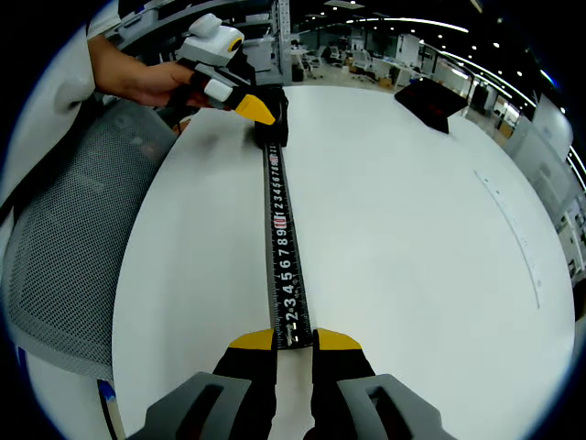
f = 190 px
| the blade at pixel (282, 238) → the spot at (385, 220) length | 10.5 centimetres |
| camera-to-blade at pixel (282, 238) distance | 16.3 centimetres |
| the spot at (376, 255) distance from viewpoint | 16.2 centimetres |
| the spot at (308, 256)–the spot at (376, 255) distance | 6.2 centimetres |
